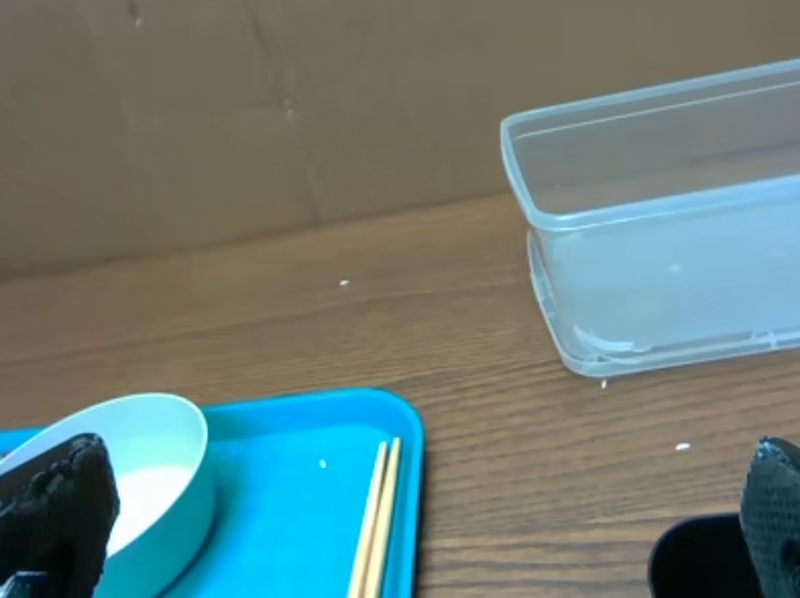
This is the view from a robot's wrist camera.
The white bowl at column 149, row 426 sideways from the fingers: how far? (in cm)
Something like 15.4 centimetres left.

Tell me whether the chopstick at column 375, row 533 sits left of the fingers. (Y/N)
Y.

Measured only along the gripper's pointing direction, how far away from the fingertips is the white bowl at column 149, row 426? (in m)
Around 0.212 metres forward.

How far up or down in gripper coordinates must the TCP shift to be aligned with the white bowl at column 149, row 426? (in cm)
The gripper should go 17.9 centimetres down.

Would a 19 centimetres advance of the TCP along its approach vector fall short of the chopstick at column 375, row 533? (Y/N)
N.

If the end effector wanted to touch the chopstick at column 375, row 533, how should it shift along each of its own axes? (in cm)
Shift 2.4 centimetres left, 18.1 centimetres down and 14.5 centimetres forward.

